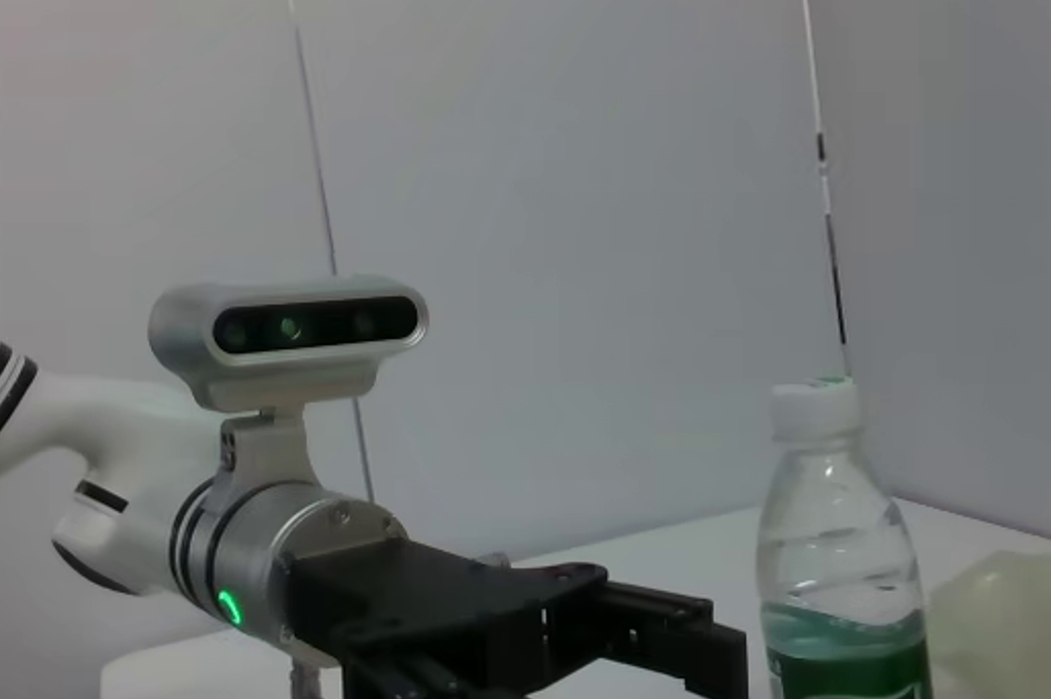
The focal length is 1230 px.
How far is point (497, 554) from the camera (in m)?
0.96
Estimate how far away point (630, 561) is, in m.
0.92
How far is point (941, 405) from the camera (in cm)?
92.1
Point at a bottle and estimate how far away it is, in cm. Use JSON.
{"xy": [837, 556], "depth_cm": 45.3}
